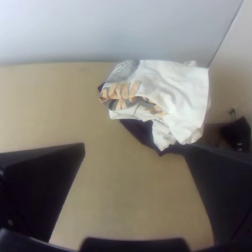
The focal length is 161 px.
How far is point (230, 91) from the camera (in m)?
1.001
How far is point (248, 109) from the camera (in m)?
1.289
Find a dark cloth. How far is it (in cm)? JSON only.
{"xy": [142, 133], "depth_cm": 41.1}
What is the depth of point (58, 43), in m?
0.567
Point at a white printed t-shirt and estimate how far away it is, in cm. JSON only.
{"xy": [177, 89], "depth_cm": 34.5}
